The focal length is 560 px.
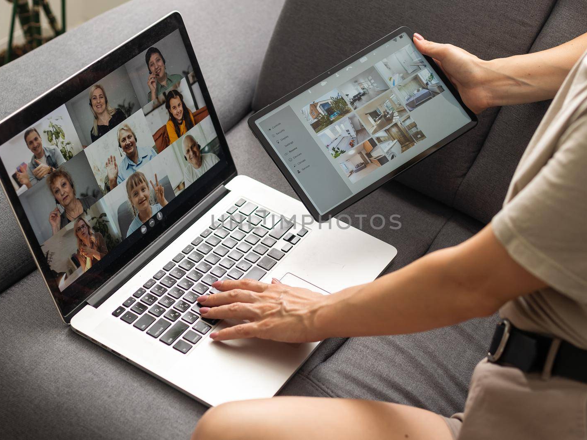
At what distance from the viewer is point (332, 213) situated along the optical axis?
1021 mm

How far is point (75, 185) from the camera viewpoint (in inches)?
33.0

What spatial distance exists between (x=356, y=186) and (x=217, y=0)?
2.37 ft

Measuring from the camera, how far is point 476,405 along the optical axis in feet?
2.25

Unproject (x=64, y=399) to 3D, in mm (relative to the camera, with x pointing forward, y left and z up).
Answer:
(828, 339, -265)

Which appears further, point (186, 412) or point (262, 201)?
point (262, 201)

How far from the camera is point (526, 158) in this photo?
612 millimetres

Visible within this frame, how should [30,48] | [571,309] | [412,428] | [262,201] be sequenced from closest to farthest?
[571,309] → [412,428] → [262,201] → [30,48]

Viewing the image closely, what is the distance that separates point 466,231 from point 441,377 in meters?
0.35

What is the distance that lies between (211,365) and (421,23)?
30.9 inches

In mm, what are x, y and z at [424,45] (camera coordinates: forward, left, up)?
(1027, -243, 325)

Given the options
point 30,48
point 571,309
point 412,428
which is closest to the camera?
point 571,309

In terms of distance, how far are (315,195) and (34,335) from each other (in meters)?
0.53

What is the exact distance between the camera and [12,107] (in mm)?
1079

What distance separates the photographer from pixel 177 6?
4.58 ft

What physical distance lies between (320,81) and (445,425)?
61 cm

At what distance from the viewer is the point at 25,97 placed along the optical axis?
3.63 feet

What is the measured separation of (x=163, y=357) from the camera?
846mm

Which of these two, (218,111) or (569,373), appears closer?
(569,373)

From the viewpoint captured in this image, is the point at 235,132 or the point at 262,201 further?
the point at 235,132

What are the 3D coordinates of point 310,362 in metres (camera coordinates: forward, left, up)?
(0.90, -0.03, -0.23)

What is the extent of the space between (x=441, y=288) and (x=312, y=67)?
759 mm

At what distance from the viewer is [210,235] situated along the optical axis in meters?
1.02
